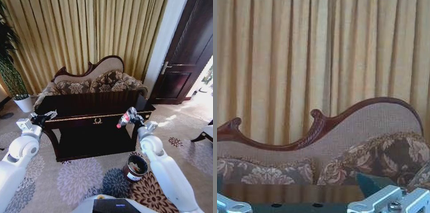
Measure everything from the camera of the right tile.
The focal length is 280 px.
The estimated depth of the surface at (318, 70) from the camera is two hundred forty-nine centimetres.
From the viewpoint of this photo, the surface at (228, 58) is two hundred thirty-four centimetres away.
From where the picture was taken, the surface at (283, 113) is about two hundred forty-nine centimetres away.
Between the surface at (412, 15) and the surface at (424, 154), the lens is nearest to the surface at (424, 154).
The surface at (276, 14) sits two hundred forty-three centimetres from the camera.
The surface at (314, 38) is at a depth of two hundred forty-nine centimetres.
